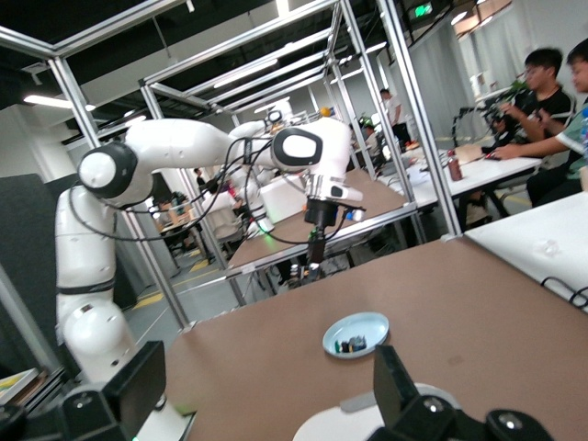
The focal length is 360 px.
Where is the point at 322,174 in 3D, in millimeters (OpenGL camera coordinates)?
(54, 101, -749)

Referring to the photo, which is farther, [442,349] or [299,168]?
[442,349]

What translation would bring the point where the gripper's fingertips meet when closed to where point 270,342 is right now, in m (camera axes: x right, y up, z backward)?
(-0.070, -0.319, -0.955)

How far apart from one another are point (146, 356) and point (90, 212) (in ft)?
2.30

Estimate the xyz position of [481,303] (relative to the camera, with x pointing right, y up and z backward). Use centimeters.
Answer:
(47.4, -20.8, -90.2)

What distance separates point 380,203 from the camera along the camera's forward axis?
231.7 cm

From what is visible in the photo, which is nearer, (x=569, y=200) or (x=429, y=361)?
(x=429, y=361)

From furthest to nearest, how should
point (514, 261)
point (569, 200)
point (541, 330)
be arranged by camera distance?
point (569, 200) → point (514, 261) → point (541, 330)

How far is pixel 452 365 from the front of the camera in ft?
2.42

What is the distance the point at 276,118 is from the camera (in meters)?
0.87

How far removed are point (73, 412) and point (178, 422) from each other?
2.928 feet

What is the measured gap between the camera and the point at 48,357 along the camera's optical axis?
154.3 cm

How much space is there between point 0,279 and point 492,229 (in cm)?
194.9

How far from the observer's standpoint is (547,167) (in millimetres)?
2197

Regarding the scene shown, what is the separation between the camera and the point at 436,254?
1.27 meters

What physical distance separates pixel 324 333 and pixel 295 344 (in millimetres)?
92

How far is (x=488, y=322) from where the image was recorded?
82.2 centimetres

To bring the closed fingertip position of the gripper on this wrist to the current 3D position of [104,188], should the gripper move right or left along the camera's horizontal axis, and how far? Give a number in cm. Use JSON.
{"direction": "left", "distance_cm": 35.7}

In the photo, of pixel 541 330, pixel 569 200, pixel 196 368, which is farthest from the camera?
pixel 569 200

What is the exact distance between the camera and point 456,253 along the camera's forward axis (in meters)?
1.22

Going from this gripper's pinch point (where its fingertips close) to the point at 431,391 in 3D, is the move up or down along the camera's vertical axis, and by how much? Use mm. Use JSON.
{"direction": "down", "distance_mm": 179}

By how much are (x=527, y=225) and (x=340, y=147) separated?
0.85 m

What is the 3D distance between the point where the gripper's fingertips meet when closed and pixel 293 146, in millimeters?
607

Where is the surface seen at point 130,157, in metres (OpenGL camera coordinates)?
(-0.325, 0.126, -0.691)

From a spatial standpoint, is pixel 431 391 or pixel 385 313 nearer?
pixel 431 391

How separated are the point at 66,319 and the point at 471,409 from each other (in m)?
0.79

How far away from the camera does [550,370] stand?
2.100ft
